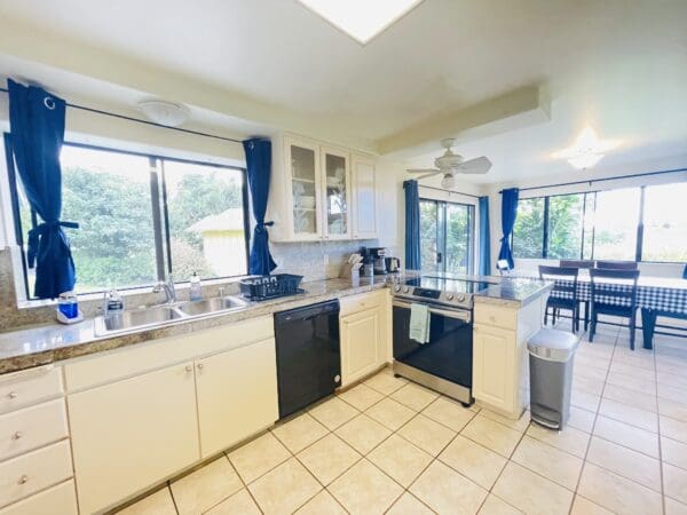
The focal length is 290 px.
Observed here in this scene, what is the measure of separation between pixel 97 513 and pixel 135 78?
7.42 ft

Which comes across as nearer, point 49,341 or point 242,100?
point 49,341

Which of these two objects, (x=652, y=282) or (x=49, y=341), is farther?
(x=652, y=282)

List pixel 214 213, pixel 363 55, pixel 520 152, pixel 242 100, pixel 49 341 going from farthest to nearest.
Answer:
pixel 520 152
pixel 214 213
pixel 242 100
pixel 363 55
pixel 49 341

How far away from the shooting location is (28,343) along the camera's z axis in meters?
1.30

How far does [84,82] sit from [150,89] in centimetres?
31

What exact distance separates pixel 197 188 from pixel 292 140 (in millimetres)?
874

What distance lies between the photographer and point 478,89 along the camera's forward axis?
6.69 ft

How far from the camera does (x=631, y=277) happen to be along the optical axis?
10.2 ft

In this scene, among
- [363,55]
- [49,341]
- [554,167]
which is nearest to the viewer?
[49,341]

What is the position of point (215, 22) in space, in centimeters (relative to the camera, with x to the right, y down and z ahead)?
(-59, -109, 135)

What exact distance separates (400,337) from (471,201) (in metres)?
4.06

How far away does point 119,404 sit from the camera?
54.6 inches

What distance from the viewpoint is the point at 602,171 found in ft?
15.1

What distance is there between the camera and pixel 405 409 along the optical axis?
2.22 metres

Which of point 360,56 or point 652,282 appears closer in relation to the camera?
point 360,56

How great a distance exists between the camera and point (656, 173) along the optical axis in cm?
416

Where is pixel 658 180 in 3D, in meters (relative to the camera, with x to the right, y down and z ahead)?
(4.52, -1.11, 4.15)

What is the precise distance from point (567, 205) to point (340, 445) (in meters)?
5.56

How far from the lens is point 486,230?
19.3 feet

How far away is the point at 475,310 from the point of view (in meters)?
2.13

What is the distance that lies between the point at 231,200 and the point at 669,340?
16.7 ft

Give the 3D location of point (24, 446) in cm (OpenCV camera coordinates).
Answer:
(-130, 78, 119)
